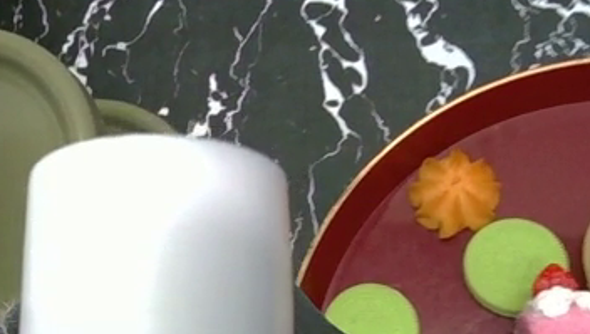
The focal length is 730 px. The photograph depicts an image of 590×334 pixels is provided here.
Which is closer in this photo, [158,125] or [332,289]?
[332,289]

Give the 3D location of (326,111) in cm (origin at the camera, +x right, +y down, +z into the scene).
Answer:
(1.5, -3.0, 40.1)

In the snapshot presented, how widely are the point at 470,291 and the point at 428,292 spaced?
1.9cm

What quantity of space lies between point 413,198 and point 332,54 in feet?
0.33

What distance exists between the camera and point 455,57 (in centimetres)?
40.0

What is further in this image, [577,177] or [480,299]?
[577,177]

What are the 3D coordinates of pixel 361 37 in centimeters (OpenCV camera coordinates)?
(3.5, -7.1, 41.5)

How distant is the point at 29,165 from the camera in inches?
10.45

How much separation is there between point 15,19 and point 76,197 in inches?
16.56

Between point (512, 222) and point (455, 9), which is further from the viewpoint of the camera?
point (455, 9)

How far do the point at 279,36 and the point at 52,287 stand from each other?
0.35 metres

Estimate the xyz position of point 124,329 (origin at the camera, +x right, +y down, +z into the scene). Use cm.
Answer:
(-2.1, 2.0, 8.7)

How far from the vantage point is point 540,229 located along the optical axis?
34.4cm

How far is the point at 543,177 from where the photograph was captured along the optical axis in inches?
14.24

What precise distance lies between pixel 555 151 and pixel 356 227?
10.1 centimetres

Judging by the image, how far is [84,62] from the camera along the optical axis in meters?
0.45

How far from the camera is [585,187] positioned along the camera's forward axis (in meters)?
0.36

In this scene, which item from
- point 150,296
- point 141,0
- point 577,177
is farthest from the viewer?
point 141,0

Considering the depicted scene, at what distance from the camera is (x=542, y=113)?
0.37 metres

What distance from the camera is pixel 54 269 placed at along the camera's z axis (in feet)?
0.30

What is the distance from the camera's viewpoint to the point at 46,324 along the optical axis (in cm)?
9.0

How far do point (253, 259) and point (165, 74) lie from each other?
1.141 feet

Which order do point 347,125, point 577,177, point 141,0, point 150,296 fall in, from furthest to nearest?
point 141,0, point 347,125, point 577,177, point 150,296
